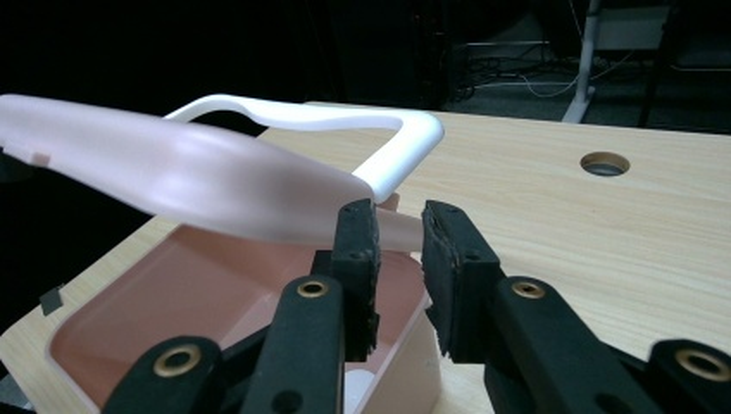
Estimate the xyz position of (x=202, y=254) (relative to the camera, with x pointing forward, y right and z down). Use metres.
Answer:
(0.323, -0.140, 0.041)

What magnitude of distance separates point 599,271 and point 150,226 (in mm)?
567

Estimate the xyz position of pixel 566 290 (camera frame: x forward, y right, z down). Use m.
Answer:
(0.325, 0.176, 0.074)

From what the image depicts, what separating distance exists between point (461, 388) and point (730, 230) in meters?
0.282

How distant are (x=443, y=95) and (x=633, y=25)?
823 millimetres

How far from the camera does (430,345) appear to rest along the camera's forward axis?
0.229m

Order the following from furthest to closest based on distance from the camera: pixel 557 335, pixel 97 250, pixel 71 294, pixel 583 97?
pixel 583 97, pixel 97 250, pixel 71 294, pixel 557 335

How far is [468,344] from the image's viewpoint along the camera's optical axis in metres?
0.079

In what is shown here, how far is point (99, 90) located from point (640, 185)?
1.138m

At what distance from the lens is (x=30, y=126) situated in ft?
0.428

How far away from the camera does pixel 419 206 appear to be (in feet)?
1.470

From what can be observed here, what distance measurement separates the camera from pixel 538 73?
1941 mm

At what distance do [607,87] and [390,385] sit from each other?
194.8 cm

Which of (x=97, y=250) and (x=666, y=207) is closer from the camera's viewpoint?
(x=666, y=207)

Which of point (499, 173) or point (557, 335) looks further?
point (499, 173)

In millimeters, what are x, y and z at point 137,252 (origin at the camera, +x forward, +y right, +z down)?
(509, -311, 63)

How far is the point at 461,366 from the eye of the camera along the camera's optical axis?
0.297 meters

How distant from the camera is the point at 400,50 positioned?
1619 mm

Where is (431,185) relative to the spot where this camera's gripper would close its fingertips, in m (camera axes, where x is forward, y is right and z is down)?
(0.359, 0.075, -0.033)

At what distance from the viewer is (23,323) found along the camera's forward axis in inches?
17.57

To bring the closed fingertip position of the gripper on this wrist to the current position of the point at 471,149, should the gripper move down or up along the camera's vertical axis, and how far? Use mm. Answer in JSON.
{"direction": "up", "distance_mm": 85}

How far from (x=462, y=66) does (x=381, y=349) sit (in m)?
1.960

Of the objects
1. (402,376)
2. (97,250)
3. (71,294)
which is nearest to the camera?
(402,376)

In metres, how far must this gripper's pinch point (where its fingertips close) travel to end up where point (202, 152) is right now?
0.058

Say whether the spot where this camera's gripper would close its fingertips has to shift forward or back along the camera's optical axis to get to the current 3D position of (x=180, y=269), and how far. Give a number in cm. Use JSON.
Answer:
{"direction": "forward", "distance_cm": 19.7}

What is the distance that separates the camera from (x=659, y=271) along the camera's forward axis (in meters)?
0.318

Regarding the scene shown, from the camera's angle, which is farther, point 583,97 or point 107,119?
point 583,97
